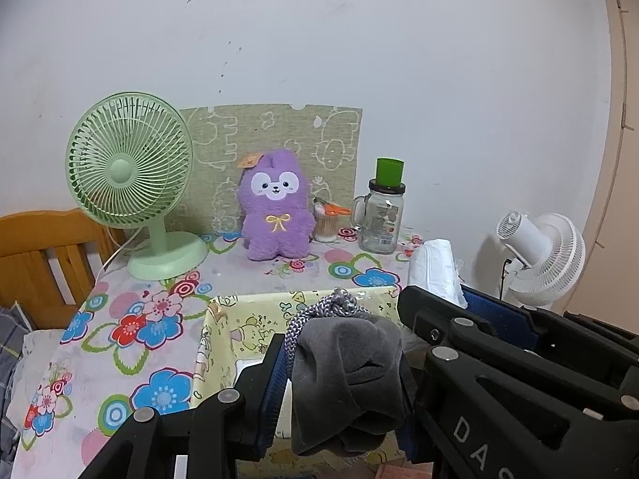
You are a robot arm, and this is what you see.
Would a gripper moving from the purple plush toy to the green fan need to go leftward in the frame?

yes

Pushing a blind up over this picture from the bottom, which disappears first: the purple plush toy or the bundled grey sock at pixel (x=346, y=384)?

the bundled grey sock

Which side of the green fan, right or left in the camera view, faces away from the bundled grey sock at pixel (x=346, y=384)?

left

